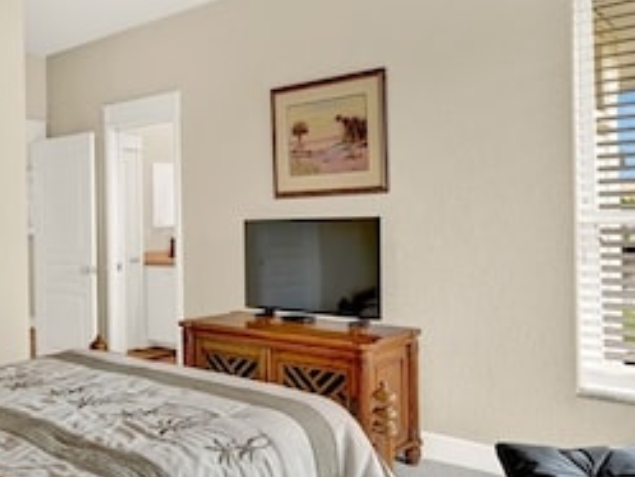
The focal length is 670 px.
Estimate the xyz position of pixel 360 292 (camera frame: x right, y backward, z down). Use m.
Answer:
(0.21, -3.58, 0.27)

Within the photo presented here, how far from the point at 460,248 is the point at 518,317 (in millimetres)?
436

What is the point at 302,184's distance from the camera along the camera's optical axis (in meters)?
4.06

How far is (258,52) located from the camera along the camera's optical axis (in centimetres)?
421

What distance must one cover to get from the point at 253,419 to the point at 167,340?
4350mm

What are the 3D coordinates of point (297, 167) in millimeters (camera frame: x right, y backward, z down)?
(-145, -4069, -443)

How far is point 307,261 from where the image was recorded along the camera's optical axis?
3.71 m

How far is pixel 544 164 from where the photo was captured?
3.25m

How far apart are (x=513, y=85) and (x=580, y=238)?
0.79 metres

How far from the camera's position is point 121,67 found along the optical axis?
5012 mm

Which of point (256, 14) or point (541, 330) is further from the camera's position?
point (256, 14)

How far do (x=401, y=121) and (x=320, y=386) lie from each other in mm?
1469

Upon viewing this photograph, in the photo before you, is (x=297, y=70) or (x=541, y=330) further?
(x=297, y=70)

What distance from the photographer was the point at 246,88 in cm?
427

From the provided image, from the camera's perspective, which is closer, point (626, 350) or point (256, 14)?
point (626, 350)

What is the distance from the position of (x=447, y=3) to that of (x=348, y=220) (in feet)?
4.01

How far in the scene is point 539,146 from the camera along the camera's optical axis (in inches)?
128

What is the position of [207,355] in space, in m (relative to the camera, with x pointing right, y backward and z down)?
(-0.62, -3.68, 0.64)

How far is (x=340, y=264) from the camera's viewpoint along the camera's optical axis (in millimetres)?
3619

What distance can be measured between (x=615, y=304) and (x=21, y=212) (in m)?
3.37

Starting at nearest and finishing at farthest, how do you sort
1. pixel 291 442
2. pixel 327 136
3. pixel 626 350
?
pixel 291 442
pixel 626 350
pixel 327 136

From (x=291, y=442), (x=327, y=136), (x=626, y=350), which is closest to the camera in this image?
(x=291, y=442)

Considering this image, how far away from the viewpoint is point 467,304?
3497 mm
